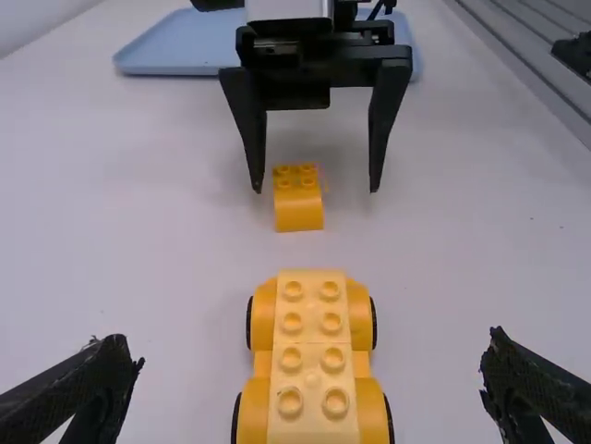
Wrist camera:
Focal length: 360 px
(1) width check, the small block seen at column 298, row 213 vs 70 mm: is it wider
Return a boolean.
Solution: false
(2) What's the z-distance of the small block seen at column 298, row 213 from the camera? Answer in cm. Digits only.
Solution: 23.9
